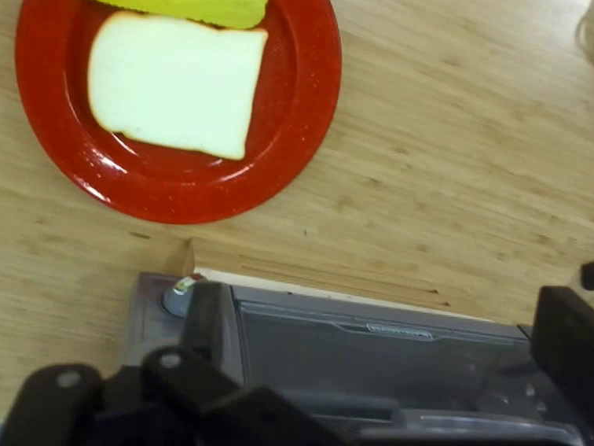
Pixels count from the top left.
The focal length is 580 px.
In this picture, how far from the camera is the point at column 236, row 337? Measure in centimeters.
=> Roughly 41.5 cm.
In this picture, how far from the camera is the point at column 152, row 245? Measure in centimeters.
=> Roughly 53.3 cm.
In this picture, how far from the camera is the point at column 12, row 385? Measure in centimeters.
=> Roughly 56.1 cm.
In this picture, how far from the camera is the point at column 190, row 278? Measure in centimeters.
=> Roughly 43.0 cm.
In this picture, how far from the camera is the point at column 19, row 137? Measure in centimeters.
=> Roughly 47.1 cm.
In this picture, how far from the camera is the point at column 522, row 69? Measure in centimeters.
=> Roughly 53.6 cm.
